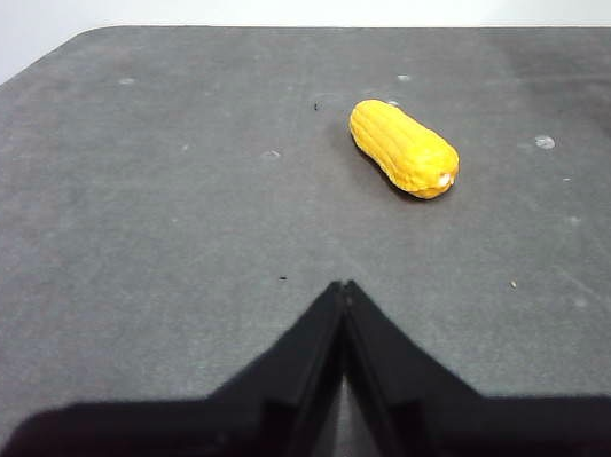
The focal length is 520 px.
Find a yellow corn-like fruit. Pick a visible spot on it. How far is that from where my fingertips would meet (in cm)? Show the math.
Where the fingertips would meet: at (346, 317), depth ≈ 12.3 cm
Yellow corn-like fruit: at (402, 148), depth ≈ 36.8 cm
Ahead = object depth − fingertip depth = 36.8 − 12.3 = 24.5 cm
Right of the fingertips ≈ 4.2 cm
Down from the fingertips ≈ -6.1 cm
Total distance = √(ahead² + right² + down²) = √(24.5² + 4.2² + (-6.1)²) = 25.6 cm
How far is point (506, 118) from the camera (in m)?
0.485
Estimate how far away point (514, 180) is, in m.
0.395
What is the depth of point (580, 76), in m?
0.573
